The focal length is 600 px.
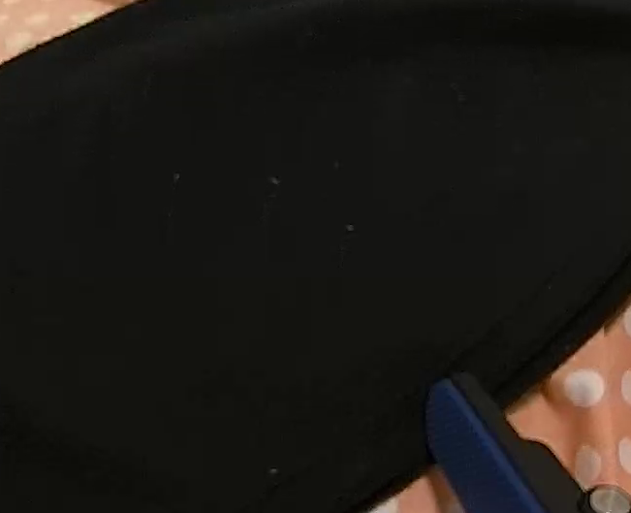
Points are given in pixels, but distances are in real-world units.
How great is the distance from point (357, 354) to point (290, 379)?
0.59 inches

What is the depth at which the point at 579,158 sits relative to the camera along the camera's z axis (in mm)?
159

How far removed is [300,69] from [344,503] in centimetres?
11.2

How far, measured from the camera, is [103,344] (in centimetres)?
11.3

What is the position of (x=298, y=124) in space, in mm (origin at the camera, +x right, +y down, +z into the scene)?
(-4, -34, 150)

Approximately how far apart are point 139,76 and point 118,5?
0.07 m

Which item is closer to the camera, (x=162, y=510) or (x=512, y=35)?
(x=162, y=510)

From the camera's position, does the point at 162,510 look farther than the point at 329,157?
No

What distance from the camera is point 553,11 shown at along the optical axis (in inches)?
7.44

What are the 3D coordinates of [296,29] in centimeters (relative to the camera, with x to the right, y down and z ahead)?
(-0.4, -6.5, 16.4)

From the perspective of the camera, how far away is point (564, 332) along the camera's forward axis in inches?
5.29

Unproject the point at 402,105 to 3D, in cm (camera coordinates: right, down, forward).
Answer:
(2.5, -4.1, 15.9)

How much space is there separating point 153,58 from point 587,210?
12.6 centimetres

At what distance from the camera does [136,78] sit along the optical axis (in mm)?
149

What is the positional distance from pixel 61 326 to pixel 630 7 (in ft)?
0.77

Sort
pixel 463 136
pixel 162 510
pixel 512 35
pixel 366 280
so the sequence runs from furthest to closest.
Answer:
pixel 512 35
pixel 463 136
pixel 366 280
pixel 162 510

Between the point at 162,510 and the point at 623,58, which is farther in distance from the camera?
the point at 623,58

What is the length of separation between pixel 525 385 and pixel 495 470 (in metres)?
0.04

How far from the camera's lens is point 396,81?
164 mm

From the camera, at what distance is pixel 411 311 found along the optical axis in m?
0.13

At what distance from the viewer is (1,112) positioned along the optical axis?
0.14 m

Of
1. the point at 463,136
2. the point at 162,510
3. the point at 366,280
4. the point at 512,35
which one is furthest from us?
the point at 512,35

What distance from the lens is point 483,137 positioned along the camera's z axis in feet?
0.52
